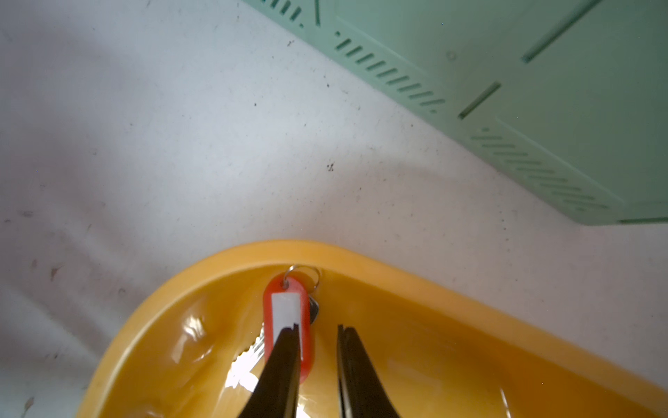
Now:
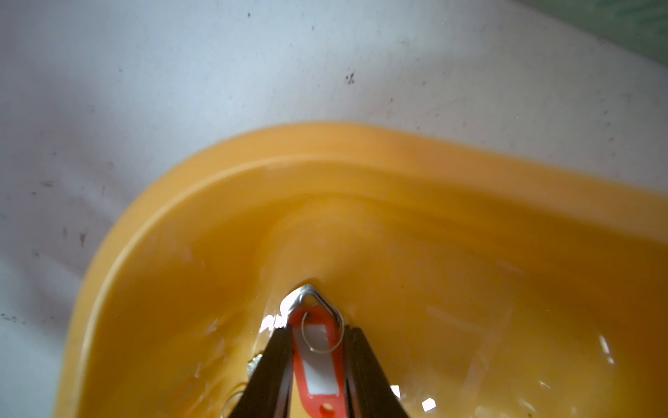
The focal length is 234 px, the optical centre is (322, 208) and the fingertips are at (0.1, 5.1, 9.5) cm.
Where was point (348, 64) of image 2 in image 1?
[329, 157]
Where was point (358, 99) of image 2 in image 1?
[335, 183]
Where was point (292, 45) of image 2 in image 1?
[287, 134]
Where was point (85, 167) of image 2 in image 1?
[74, 204]
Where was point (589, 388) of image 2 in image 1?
out of view
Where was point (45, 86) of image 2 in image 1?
[49, 123]
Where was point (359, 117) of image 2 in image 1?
[335, 198]
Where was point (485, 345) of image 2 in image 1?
[433, 396]
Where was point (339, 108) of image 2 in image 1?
[320, 188]
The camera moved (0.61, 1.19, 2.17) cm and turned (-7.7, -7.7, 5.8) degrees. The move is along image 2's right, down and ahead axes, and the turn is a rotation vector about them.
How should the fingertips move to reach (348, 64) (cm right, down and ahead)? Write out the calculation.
Same point in image 1: (329, 157)
Lens distortion: small, but non-square pixels can throw off triangulation
Depth by eye ≈ 9.5 cm
Right of the camera ≈ 1.0 cm
Down from the camera ≈ -5.4 cm
Offset = (right, down, depth) − fingertips = (1.0, -5.4, 9.5) − (0.1, 5.1, 9.5) = (0.9, -10.5, 0.0) cm
Would closing now pinch that exact spot? no
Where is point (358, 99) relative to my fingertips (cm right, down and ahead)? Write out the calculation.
Same point in image 1: (335, 183)
Lens distortion: small, but non-square pixels can throw off triangulation
Depth by eye ≈ 9.5 cm
Right of the camera ≈ 1.5 cm
Down from the camera ≈ -4.1 cm
Offset = (right, down, depth) − fingertips = (1.5, -4.1, 9.5) − (0.1, 5.1, 9.5) = (1.4, -9.2, 0.0) cm
Would closing now pinch that exact spot? no
